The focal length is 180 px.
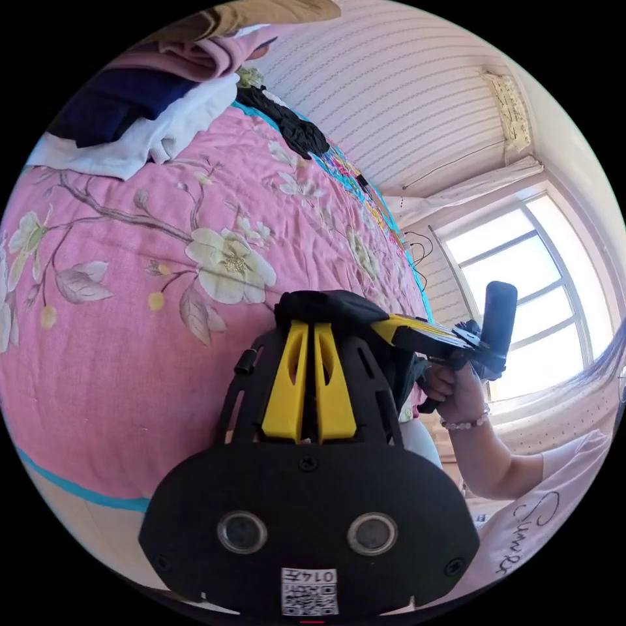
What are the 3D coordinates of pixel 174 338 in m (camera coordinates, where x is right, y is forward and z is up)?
(-0.122, 0.129, -0.017)

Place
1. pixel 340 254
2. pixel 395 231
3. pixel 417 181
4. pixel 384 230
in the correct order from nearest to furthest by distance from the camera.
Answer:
pixel 340 254, pixel 384 230, pixel 395 231, pixel 417 181

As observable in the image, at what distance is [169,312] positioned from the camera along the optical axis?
132 millimetres

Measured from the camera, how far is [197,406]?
0.125 meters

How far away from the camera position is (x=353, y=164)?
4.593 ft

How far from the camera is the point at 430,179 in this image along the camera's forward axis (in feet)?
5.073

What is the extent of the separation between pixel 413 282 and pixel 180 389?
1.265 meters

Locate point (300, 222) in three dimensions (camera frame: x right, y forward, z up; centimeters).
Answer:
(-3.4, 34.8, 19.8)

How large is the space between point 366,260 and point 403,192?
81.21 inches

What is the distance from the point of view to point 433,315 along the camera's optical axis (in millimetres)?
1799

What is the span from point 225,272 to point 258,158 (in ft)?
1.109

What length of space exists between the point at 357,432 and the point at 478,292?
8.058 feet

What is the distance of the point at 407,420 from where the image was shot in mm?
492

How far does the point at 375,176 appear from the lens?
5.440 ft

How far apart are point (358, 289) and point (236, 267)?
30.8cm

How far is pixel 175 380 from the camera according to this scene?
0.120m

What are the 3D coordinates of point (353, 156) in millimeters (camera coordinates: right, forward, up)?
(389, 1465, 1704)

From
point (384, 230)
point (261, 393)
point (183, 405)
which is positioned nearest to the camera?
point (261, 393)

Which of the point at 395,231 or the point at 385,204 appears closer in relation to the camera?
the point at 395,231

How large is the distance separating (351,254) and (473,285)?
6.975 ft

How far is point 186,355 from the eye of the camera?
0.438ft

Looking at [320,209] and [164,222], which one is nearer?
[164,222]
